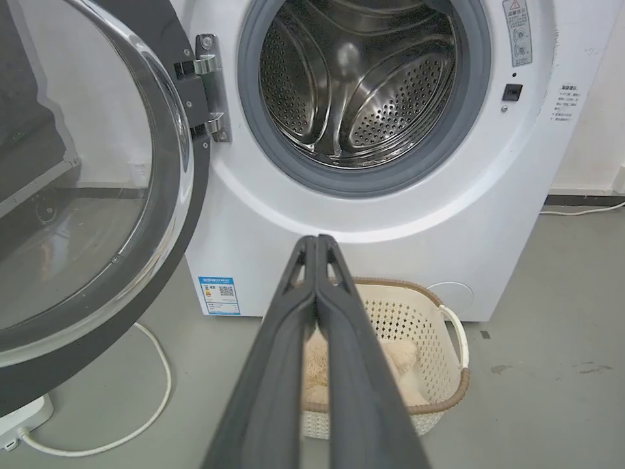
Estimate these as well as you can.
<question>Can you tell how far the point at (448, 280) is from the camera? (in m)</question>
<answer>0.592 metres</answer>
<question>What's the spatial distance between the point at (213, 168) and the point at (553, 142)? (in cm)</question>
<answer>49.9 centimetres</answer>
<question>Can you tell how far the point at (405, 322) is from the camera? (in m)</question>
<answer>0.620 metres</answer>
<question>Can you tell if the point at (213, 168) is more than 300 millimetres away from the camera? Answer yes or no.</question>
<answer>Yes</answer>
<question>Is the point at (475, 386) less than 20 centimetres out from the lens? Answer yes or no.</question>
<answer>No</answer>
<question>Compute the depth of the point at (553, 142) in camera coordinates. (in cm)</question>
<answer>42.9 centimetres</answer>
